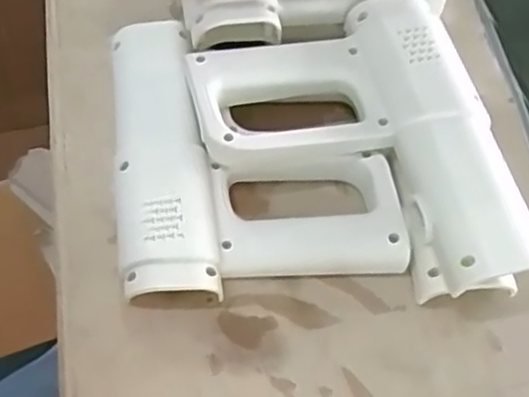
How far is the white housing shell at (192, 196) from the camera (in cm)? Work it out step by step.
Edge pixels: (114, 185), (395, 185)
Physical size ≈ 18.9 cm
Size in the image = 395 − 114 = 281 px
Focal length ≈ 640 px
Distance = focal length × physical size / size in the image = 640 × 18.9 / 281 = 43.0 cm
